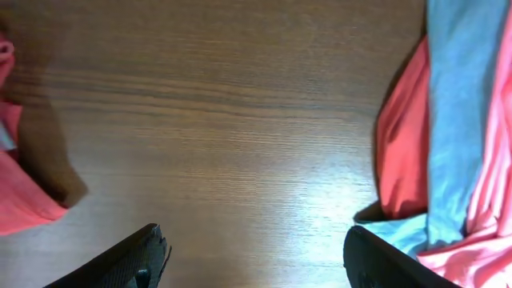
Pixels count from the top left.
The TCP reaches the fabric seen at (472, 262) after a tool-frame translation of 23.4 centimetres right, 16.0 centimetres down and 12.8 centimetres forward.
